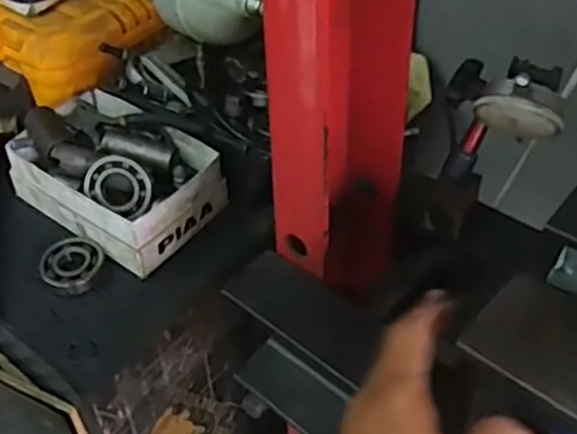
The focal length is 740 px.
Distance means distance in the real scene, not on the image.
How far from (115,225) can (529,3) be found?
0.464m

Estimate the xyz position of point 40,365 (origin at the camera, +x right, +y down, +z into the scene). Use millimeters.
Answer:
(-237, 141, 694)

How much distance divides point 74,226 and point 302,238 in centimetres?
33.6

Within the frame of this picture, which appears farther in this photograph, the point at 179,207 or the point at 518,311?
the point at 179,207

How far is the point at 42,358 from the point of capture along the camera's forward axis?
0.688 m

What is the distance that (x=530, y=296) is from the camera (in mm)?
429

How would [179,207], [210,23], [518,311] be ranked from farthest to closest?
[210,23]
[179,207]
[518,311]

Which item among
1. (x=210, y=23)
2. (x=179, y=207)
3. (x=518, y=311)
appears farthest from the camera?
(x=210, y=23)

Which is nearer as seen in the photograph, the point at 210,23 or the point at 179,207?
the point at 179,207

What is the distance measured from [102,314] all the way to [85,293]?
0.036 m

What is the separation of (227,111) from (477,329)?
0.530 meters

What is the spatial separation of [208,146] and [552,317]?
446 mm

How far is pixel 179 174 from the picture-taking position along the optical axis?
0.741 meters

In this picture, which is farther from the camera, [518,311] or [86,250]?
[86,250]

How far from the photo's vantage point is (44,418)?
70.6cm

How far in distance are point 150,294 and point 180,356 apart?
3.00 inches

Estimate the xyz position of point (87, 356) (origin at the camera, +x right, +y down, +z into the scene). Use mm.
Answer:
(-188, 129, 684)

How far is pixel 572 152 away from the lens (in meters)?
0.831

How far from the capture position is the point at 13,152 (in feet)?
2.635

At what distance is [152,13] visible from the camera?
3.027 feet

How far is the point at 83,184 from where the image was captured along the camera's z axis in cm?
73.3

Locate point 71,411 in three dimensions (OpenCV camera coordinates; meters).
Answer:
(-0.206, 0.183, 0.697)

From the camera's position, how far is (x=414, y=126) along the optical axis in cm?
89.0
